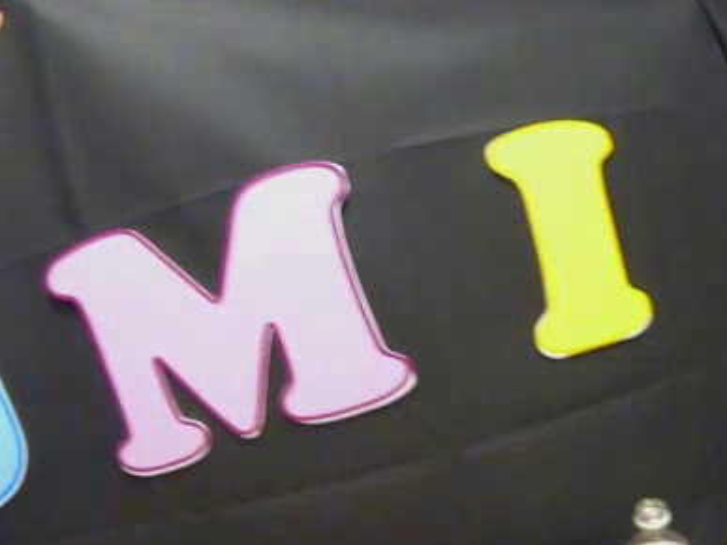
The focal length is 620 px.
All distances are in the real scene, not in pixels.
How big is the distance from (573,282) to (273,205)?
1.182ft

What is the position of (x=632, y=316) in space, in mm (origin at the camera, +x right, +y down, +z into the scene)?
(333, 51, 695)

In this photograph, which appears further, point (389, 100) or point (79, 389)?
point (389, 100)

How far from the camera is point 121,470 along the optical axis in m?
0.61

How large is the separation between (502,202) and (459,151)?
83 mm

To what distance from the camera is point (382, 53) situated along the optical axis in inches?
26.99

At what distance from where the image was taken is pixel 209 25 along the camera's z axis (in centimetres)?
66.3

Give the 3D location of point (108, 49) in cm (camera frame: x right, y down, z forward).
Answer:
(-29.8, -32.0, 64.2)

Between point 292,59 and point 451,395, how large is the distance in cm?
47.9

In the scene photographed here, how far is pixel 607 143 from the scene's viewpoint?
2.333ft

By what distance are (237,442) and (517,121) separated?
1.762ft

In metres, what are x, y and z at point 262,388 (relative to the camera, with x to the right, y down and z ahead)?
(-0.110, 0.140, 0.635)

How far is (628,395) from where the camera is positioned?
687 mm

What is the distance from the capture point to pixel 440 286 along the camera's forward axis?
66.7 centimetres

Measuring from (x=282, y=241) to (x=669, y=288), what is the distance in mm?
484

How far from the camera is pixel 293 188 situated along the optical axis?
65.6 centimetres

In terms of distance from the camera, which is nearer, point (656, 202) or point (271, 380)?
point (271, 380)

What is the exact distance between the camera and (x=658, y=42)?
0.74 m

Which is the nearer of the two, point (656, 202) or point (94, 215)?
point (94, 215)

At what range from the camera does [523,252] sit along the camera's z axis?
2.242 feet

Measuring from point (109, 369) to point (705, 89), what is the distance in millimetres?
896
